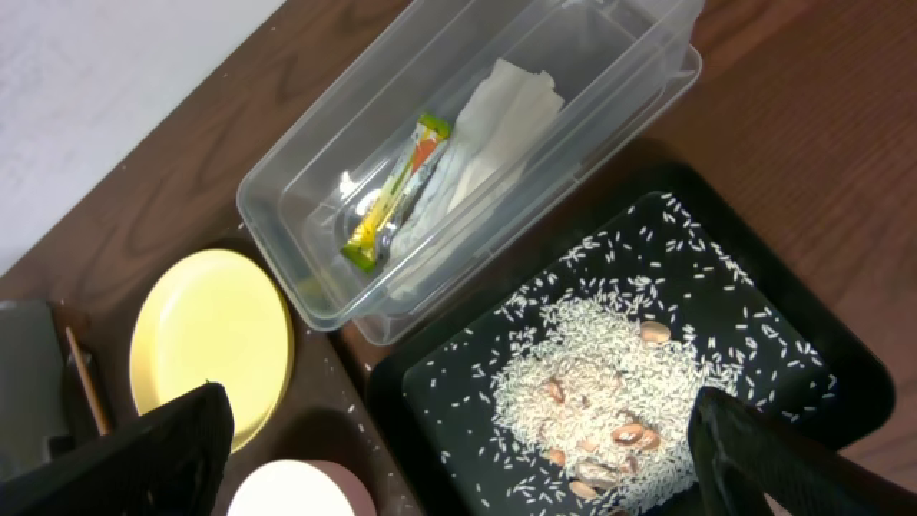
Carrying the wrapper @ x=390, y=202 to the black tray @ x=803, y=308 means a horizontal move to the right in the frame.
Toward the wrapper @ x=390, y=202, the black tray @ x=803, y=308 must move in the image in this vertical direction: up.
